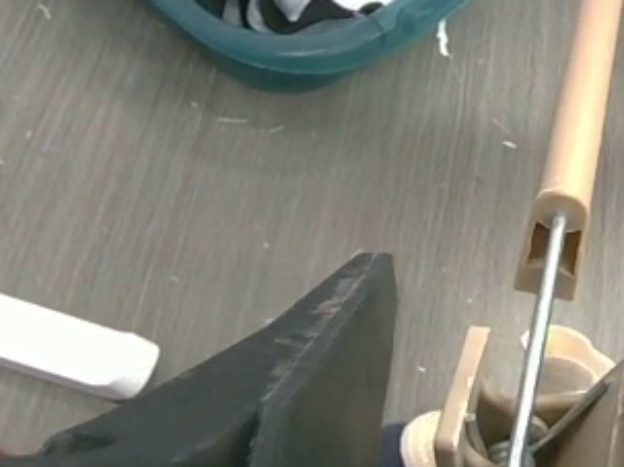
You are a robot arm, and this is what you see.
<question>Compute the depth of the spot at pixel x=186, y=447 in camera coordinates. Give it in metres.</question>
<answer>Somewhere near 0.075 metres.</answer>
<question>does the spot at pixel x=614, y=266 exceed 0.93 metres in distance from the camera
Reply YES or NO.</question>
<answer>NO</answer>
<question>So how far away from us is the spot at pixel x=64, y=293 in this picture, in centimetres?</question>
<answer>Close to 51.2 centimetres.</answer>
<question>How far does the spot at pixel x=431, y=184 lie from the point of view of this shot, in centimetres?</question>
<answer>Around 54.4 centimetres.</answer>
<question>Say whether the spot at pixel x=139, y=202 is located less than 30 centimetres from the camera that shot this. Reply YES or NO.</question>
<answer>NO</answer>
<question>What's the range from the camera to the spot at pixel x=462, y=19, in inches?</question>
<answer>The spot at pixel x=462, y=19 sits about 23.7 inches away.</answer>
